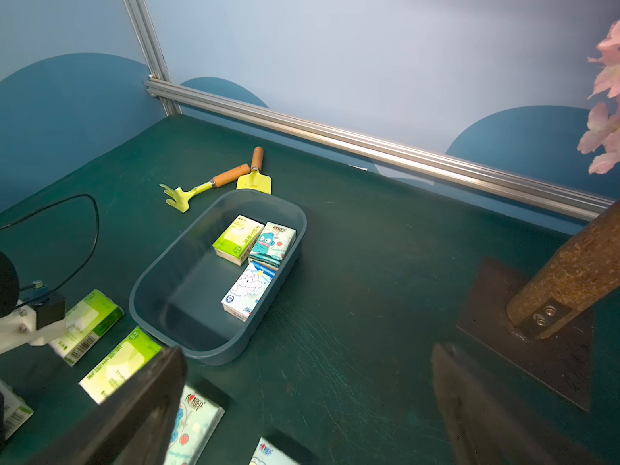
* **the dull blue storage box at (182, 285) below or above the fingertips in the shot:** above
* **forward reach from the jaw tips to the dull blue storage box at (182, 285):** 26 cm
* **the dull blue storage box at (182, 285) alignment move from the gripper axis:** 19 cm left, 19 cm down
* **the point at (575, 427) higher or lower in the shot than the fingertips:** lower
